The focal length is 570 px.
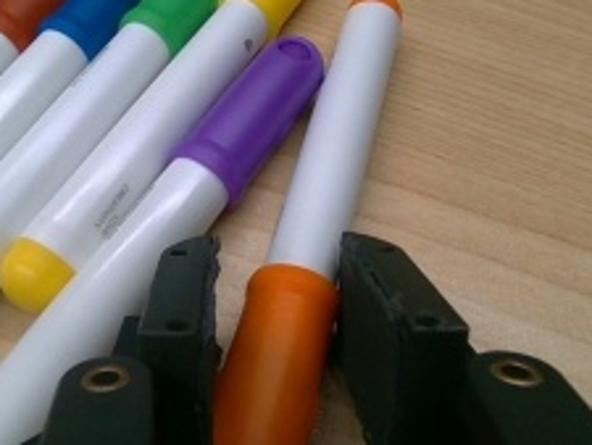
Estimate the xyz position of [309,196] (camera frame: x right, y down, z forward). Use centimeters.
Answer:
(0.2, -0.4, 10.1)

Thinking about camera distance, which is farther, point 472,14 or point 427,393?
point 472,14

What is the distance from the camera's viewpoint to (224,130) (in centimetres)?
12.2

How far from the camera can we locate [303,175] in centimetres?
10.6

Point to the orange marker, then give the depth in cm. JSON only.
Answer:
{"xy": [272, 372], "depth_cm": 8.0}

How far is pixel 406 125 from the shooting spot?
0.147m

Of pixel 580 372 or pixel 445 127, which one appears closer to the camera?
pixel 580 372

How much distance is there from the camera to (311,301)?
0.088 meters

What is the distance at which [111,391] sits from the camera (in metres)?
0.061

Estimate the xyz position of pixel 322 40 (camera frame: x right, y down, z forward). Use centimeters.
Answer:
(0.7, -5.0, 16.1)

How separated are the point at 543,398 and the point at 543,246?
0.074 meters

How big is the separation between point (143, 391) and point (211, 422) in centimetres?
1.4

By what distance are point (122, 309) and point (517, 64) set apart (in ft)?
0.405

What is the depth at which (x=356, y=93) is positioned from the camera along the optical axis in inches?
4.73

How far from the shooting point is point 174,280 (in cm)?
7.8

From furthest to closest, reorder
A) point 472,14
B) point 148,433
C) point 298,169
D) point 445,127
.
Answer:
1. point 472,14
2. point 445,127
3. point 298,169
4. point 148,433

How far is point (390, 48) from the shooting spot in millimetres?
143
